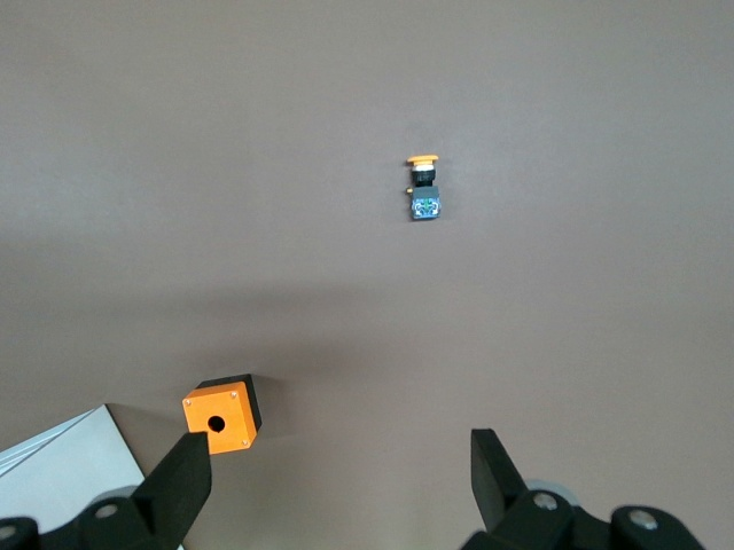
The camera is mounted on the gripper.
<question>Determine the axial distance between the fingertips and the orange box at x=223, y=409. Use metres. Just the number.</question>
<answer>0.370</answer>
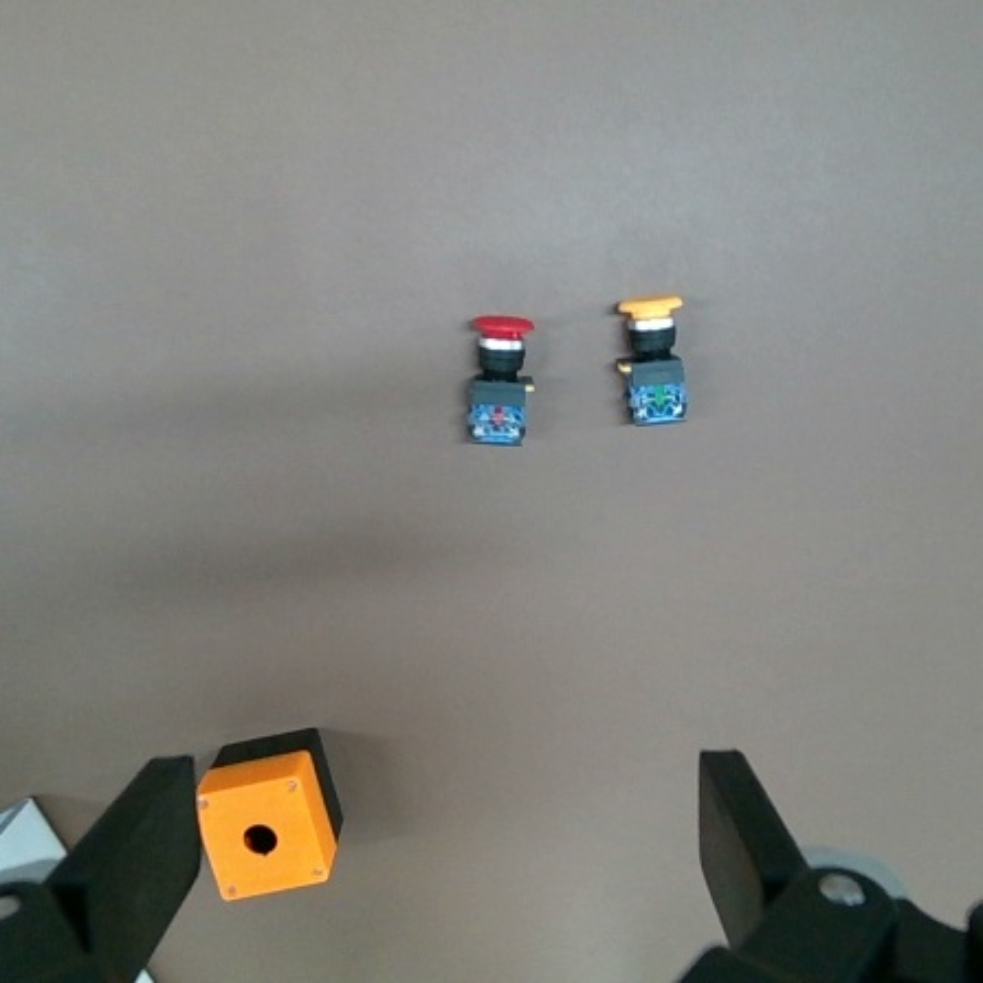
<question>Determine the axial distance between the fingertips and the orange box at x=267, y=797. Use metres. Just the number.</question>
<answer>0.350</answer>
